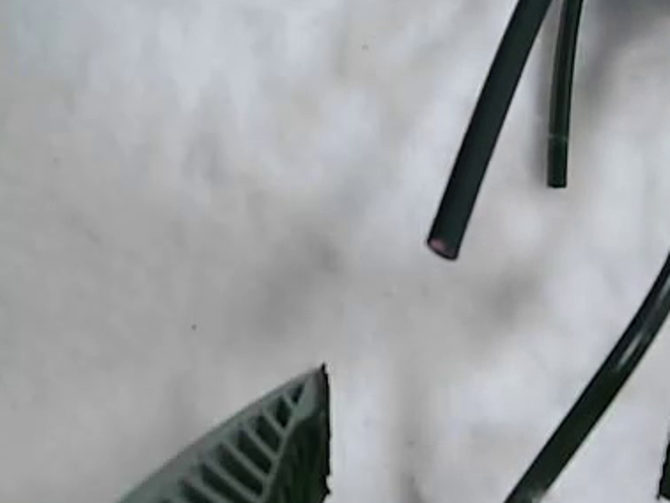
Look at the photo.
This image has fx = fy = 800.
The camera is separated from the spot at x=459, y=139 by 6.0 inches.
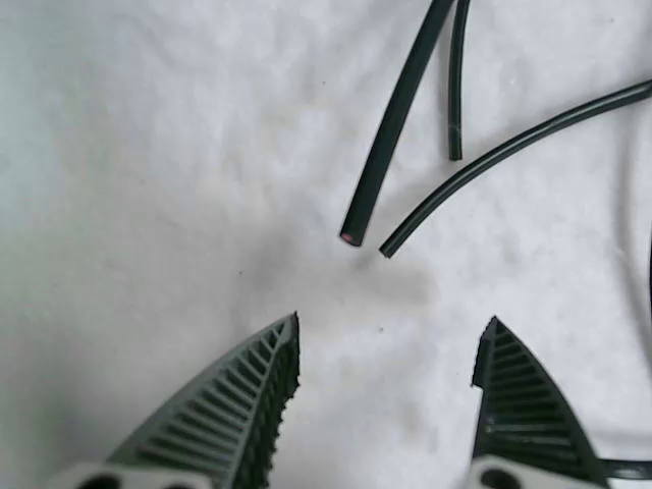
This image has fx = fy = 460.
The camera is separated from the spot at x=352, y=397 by 5.9 inches.
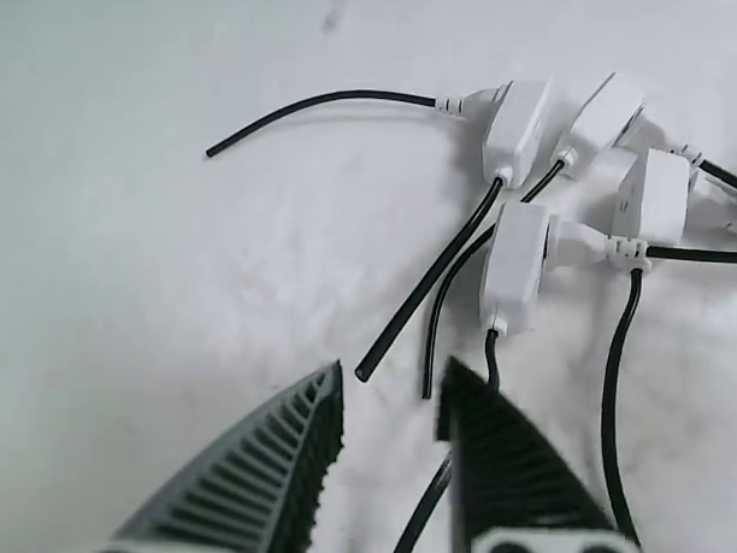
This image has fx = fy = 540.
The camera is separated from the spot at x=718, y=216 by 9.0 inches.
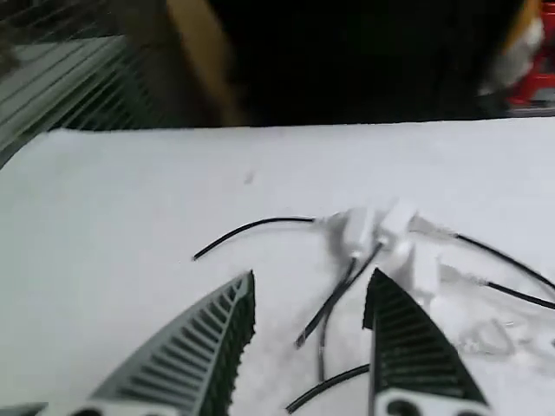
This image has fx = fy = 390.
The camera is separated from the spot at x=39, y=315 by 13.8 inches.
